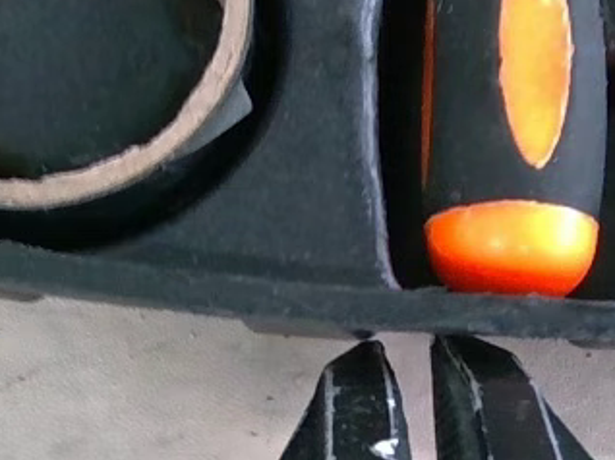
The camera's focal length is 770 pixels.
Question: What is the depth value of pixel (602, 14)? Use centimetres.
Answer: 11.3

Question: I'm wondering how far pixel (602, 14) is from pixel (72, 329). Use centimetres.
Answer: 9.9

Question: What's the distance to pixel (173, 194) from the camera position? Use centimetres.
Answer: 11.0

Question: Find the distance between pixel (556, 22) and the camera. Use centimetres.
Answer: 10.3

Question: Is it pixel (557, 337) or pixel (72, 329) that's farther from the camera?
Answer: pixel (72, 329)

Question: Need depth of pixel (459, 205) from the camera. Use centimetres.
Answer: 10.0

Question: Guess how far pixel (147, 45) is from the lens. Use centimetres.
Answer: 11.8

